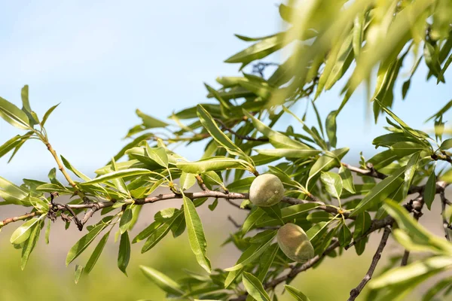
Q: Does the camera see the thin branch at (383, 176) at a greater distance than the narrow green leaf at (196, 234)?
A) Yes B) No
A: A) Yes
Q: Report the point-to-point distance between the thin branch at (383, 176) and the unripe almond at (294, 243).
A) 0.092 meters B) 0.299 meters C) 0.166 meters D) 0.540 meters
A: C) 0.166 meters
Q: Give me the depth of pixel (398, 142).
A) 0.605 meters B) 0.402 meters
A: A) 0.605 meters
